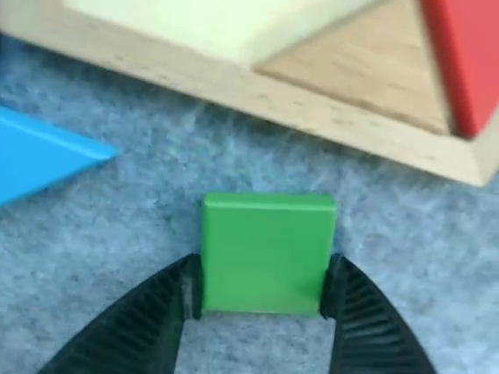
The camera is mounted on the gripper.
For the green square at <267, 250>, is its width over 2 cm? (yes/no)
yes
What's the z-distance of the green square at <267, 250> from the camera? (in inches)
4.2
